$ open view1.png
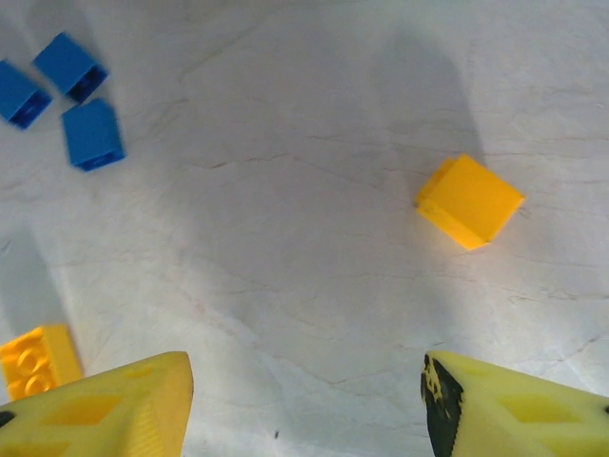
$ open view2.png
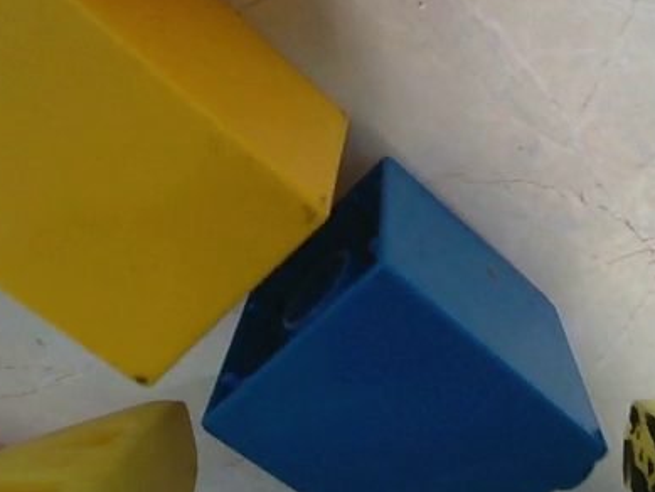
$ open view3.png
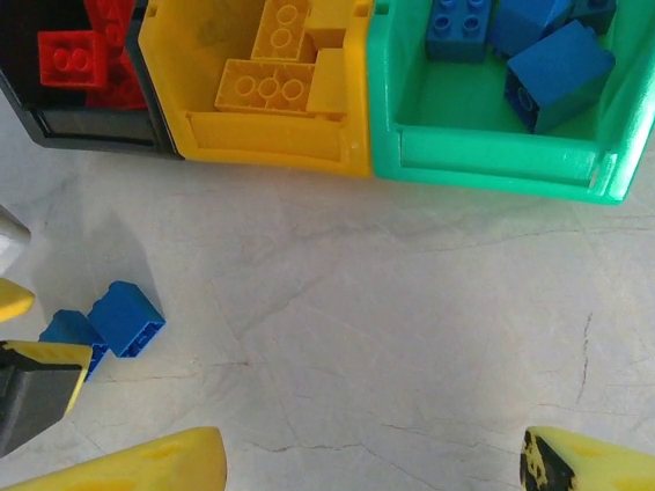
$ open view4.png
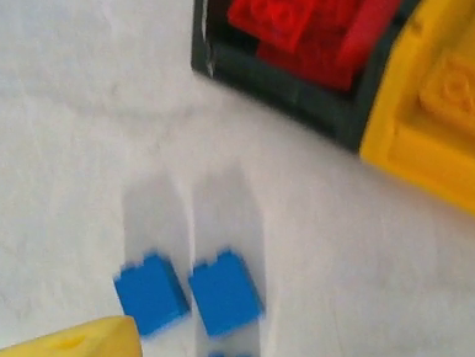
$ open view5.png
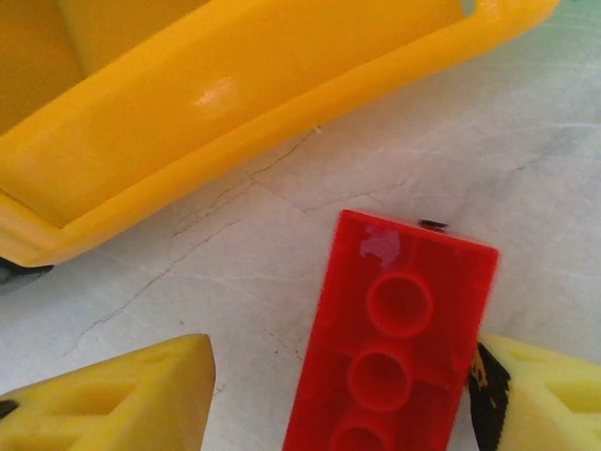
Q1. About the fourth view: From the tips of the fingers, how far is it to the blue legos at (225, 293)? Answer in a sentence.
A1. Measured at the fingertips, my distance to the blue legos at (225, 293) is 0.188 metres.

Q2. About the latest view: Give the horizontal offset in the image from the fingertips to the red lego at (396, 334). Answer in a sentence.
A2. The off-center distance of the red lego at (396, 334) from the gripper centerline is 0.011 metres to the right.

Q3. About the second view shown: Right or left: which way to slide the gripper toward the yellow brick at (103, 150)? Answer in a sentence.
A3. To line up with the yellow brick at (103, 150), the gripper must shift left.

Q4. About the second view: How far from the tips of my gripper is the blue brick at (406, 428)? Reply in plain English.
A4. Straight-line range from the fingertips to the blue brick at (406, 428): 0.016 metres.

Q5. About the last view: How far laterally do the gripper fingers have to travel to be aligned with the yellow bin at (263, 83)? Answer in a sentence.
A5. The sideways correction needed to align the end effector with the yellow bin at (263, 83) is 0.013 metres to the left.

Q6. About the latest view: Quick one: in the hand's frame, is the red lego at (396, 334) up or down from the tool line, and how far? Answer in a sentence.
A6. In the gripper frame, the vertical correction needed to align with the red lego at (396, 334) is 0.013 metres up.

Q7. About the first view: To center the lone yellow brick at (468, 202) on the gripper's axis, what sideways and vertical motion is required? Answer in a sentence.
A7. Centering the claw on the lone yellow brick at (468, 202) means moving it 0.083 metres to the right and 0.002 metres up.

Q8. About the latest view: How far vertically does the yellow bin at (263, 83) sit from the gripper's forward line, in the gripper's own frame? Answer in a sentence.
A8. To line the gripper up with the yellow bin at (263, 83) in its own frame, it must move 0.059 metres up.

